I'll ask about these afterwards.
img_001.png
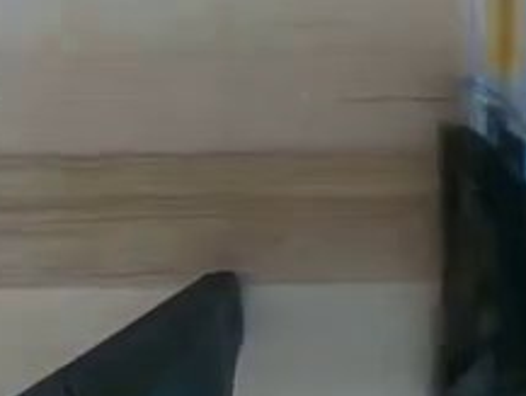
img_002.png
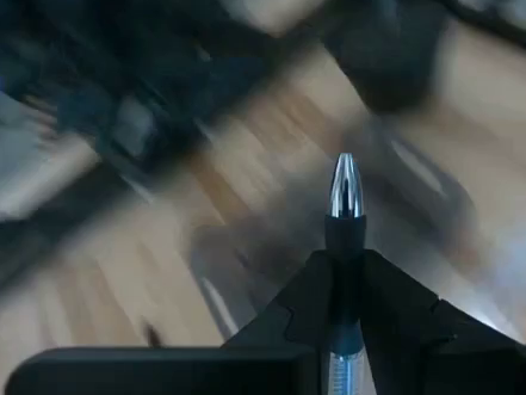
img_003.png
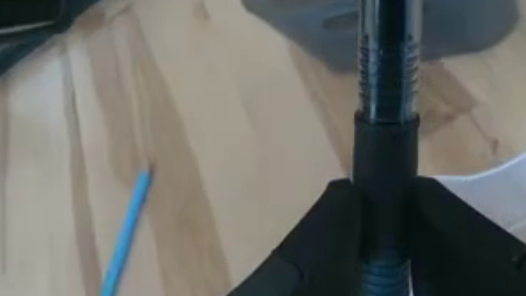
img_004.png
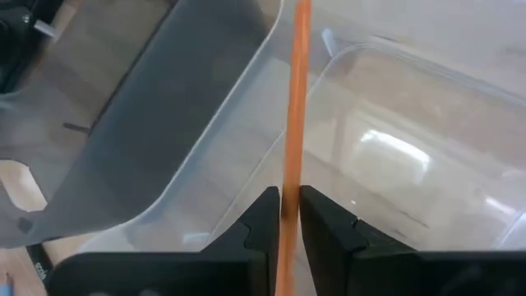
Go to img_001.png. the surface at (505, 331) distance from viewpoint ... 0.098 m
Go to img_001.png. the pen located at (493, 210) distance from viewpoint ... 0.096 m
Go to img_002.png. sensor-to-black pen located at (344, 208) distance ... 0.100 m
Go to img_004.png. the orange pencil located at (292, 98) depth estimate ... 0.100 m
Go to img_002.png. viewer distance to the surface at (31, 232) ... 0.489 m
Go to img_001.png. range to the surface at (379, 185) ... 0.100 m
